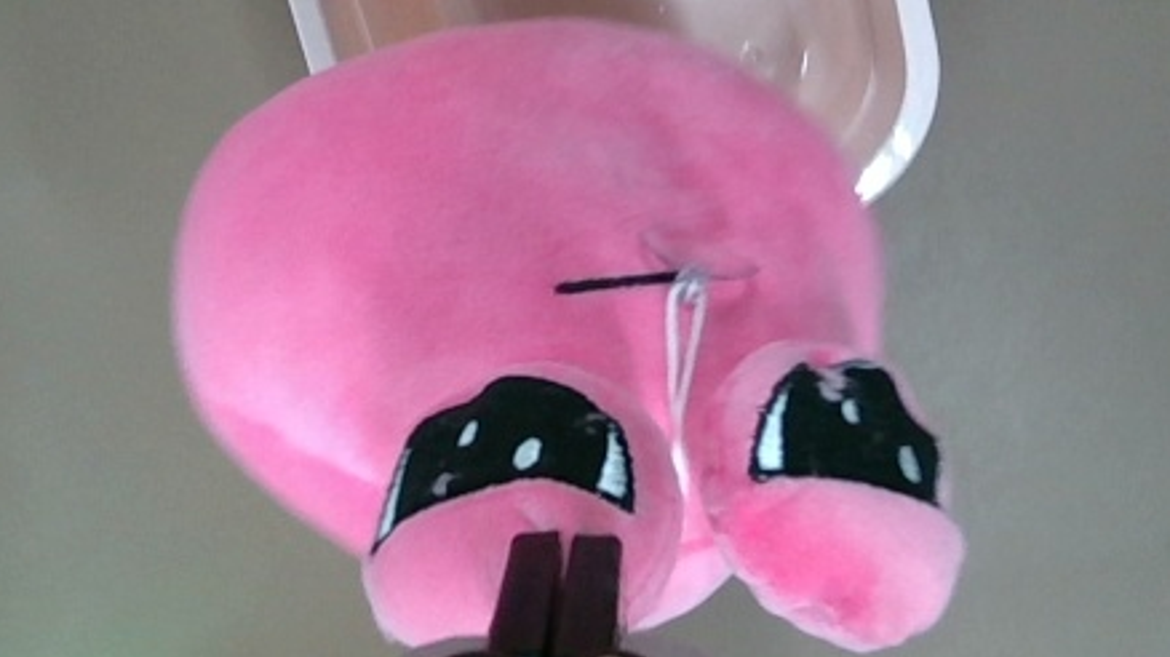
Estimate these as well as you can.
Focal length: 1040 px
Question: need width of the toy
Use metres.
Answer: The toy: about 0.14 meters.

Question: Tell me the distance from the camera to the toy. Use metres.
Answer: The toy sits about 0.21 meters away.

